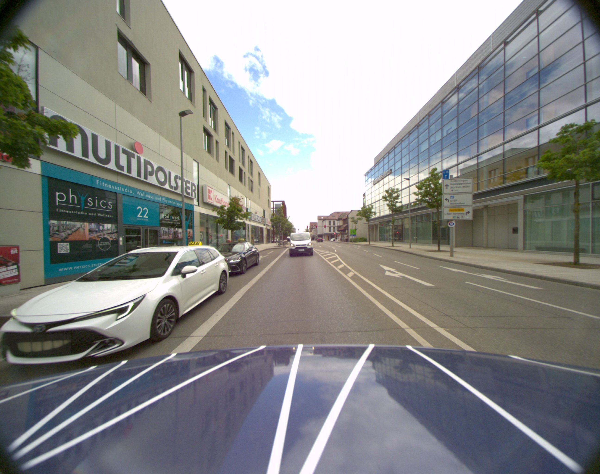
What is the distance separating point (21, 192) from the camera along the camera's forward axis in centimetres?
644

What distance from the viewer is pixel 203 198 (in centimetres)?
1818

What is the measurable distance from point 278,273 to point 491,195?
2006cm

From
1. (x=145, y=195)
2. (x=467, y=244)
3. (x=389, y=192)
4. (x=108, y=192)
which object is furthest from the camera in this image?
(x=389, y=192)

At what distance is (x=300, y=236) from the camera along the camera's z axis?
2137 cm

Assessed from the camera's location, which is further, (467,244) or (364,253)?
(467,244)

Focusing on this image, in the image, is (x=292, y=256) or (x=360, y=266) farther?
(x=292, y=256)

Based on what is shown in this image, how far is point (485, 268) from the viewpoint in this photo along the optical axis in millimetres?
10667

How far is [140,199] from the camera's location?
11206mm

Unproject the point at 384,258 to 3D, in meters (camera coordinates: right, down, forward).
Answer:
(6.25, 1.45, 15.82)

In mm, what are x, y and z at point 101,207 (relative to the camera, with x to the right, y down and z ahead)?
(-8587, -1357, 9061)

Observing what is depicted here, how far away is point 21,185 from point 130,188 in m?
4.25

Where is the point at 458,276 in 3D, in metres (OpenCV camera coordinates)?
(6.71, 1.57, 8.97)

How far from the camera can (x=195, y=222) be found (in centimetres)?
1691

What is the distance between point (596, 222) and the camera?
39.0 feet

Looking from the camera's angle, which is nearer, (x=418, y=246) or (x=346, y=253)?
(x=346, y=253)

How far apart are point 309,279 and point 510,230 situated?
812 inches

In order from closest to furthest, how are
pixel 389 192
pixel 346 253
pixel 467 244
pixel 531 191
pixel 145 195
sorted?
pixel 145 195 < pixel 531 191 < pixel 346 253 < pixel 467 244 < pixel 389 192

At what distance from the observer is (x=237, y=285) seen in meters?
7.67

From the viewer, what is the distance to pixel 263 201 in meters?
47.7

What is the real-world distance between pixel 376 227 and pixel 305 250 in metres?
35.3

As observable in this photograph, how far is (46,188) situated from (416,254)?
21.9 metres

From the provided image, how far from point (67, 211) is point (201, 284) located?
7295 millimetres
